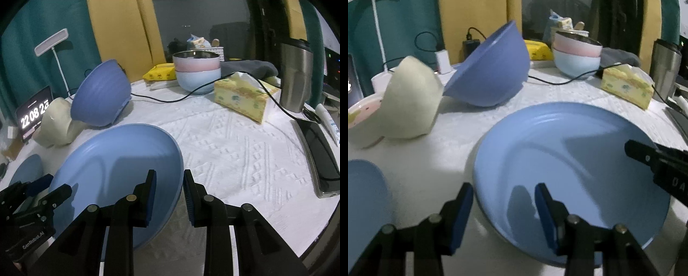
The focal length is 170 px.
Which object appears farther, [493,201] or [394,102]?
[394,102]

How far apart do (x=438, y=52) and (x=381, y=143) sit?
0.24 meters

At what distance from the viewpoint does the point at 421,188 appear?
5.62 inches

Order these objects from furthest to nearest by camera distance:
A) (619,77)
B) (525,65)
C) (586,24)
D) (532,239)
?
(586,24) → (619,77) → (525,65) → (532,239)

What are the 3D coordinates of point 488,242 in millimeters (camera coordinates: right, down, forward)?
(-22, 81, 109)

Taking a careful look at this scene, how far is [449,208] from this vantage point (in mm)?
84

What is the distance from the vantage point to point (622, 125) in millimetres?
176

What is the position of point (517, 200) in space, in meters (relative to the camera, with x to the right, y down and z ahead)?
(0.001, 0.050, 0.128)

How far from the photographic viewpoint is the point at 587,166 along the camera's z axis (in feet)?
0.53

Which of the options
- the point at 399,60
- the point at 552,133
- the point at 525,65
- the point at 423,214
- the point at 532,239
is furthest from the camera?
the point at 399,60

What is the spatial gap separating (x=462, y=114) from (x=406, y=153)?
0.10 metres

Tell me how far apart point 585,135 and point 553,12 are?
1.531 ft

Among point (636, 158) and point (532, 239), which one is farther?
point (636, 158)

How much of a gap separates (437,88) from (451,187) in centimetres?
12.1

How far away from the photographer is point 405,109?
0.490 feet

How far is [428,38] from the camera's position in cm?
34.4

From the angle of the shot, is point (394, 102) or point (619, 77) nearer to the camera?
point (394, 102)

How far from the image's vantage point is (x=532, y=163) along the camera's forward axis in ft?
0.53

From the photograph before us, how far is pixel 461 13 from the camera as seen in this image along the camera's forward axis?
0.32m

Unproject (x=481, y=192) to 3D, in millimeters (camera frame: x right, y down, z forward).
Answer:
(-26, 40, 115)

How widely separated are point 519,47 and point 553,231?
20.3 cm

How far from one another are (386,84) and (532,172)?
1.268 feet

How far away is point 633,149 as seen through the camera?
5.41 inches
